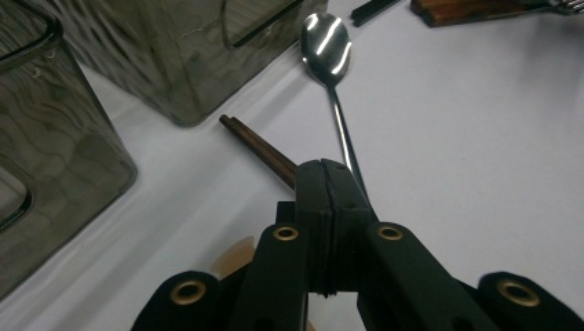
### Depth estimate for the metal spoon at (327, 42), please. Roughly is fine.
188 mm

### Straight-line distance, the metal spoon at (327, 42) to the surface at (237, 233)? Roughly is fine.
130 mm

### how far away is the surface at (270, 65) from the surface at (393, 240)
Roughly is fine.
160 mm

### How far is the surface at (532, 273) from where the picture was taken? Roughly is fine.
141 mm

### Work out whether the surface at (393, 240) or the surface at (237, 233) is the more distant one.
The surface at (237, 233)

